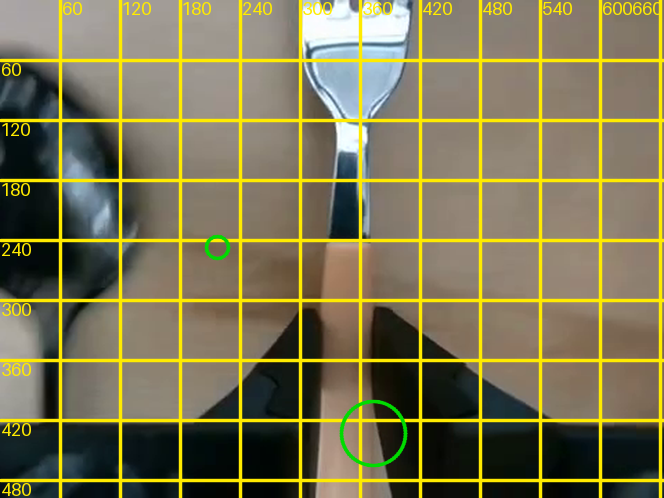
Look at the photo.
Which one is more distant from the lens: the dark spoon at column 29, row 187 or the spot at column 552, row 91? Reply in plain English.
That would be the spot at column 552, row 91.
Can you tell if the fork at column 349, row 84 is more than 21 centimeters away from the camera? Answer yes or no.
No
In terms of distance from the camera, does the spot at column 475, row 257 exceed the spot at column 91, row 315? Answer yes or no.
Yes
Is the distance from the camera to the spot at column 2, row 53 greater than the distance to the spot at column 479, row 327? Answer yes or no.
No
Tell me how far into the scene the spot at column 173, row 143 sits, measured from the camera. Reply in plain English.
Maybe 11.2 centimeters.
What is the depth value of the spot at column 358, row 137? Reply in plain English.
Somewhere near 10.5 centimeters.
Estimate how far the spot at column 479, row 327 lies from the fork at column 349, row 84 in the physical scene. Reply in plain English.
I get 8.1 centimeters.
